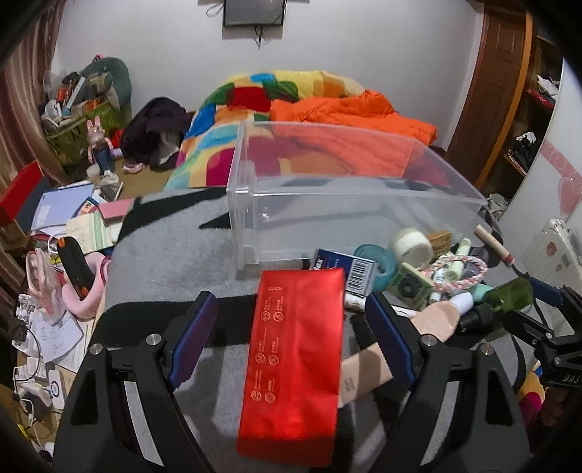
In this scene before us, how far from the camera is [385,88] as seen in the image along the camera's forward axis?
1499mm

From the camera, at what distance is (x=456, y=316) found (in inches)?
5.34

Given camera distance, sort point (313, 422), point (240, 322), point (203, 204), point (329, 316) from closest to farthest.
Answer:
point (313, 422)
point (329, 316)
point (240, 322)
point (203, 204)

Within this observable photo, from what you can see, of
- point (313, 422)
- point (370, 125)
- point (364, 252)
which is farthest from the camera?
point (370, 125)

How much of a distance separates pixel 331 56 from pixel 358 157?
1587 millimetres

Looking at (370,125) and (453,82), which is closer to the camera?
(370,125)

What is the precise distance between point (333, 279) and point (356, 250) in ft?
0.194

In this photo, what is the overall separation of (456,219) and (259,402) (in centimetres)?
23.4

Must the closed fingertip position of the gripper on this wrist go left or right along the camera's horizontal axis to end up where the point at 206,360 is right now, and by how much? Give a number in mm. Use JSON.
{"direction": "left", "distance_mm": 55}

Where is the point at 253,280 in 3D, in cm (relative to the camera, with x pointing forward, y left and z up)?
(17.4, 3.0, -3.6)

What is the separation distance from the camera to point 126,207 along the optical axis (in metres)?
0.531

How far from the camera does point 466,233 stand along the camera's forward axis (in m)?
0.248

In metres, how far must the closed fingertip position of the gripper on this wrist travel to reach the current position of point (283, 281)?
0.012

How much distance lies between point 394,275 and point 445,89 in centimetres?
243.2

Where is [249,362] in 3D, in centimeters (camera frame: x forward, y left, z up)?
(11.3, 2.4, -7.4)

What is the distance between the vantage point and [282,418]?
89 millimetres

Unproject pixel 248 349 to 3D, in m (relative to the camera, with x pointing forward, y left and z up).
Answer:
(0.131, 0.028, -0.075)

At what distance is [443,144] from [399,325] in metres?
2.775

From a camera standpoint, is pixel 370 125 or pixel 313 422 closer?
pixel 313 422

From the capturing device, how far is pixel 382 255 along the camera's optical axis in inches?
7.16

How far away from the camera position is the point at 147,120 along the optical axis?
66.7 centimetres

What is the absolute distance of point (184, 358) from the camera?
0.211 ft

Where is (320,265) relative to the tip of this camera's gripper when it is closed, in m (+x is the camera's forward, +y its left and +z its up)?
(0.044, -0.023, 0.011)

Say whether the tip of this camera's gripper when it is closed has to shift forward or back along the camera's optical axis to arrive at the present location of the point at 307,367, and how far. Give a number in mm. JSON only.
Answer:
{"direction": "back", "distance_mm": 24}

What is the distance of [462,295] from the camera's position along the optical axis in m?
0.144

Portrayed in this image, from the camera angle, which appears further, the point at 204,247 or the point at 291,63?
the point at 291,63

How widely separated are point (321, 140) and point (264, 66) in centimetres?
151.6
